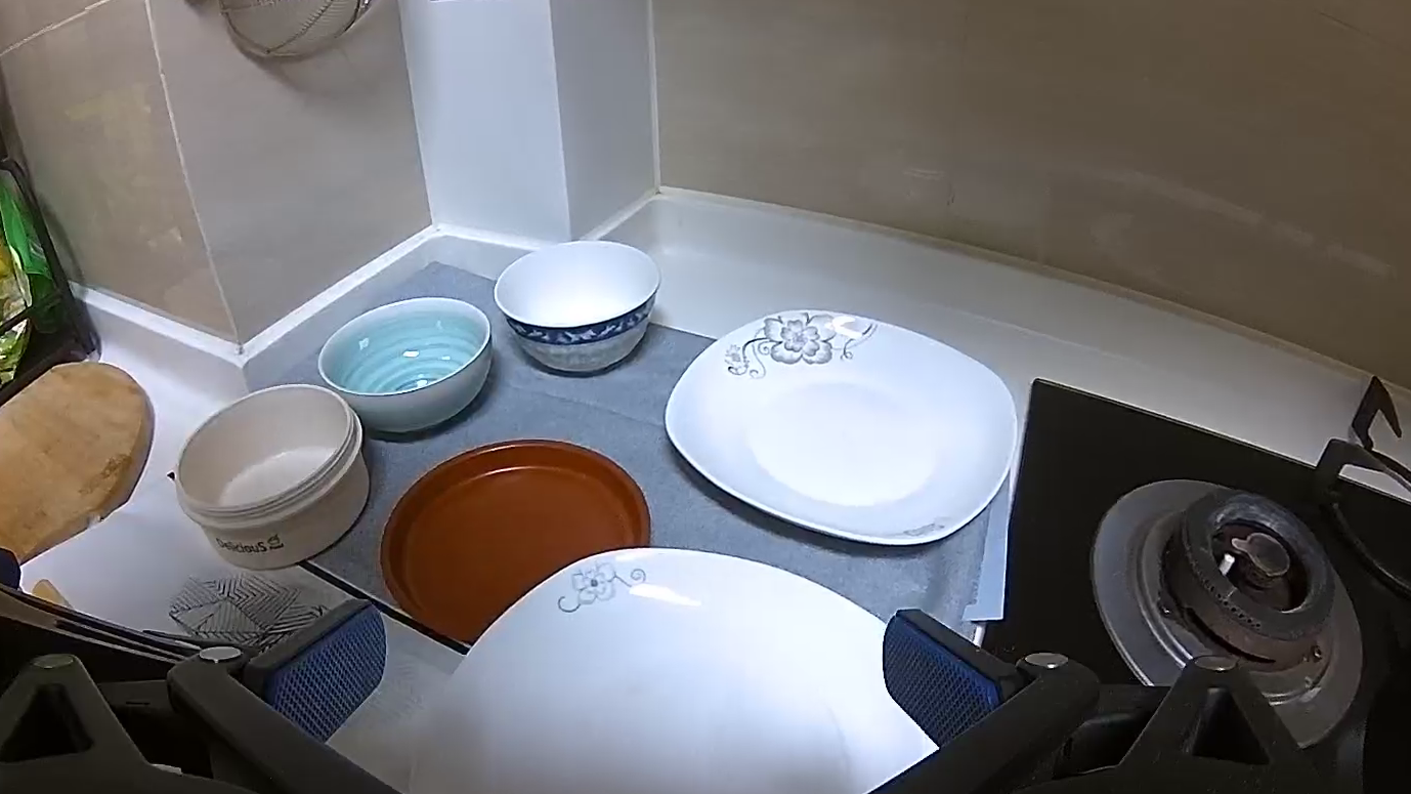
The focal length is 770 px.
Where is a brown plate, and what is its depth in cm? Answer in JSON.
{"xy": [490, 523], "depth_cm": 42.4}
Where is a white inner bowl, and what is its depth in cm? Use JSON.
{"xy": [588, 282], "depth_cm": 56.3}
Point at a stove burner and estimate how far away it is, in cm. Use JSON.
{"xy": [1196, 569], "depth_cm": 31.6}
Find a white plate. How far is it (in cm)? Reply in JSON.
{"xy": [849, 425], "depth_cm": 47.6}
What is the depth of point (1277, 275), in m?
0.427
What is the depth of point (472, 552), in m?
0.407
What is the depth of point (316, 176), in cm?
51.6
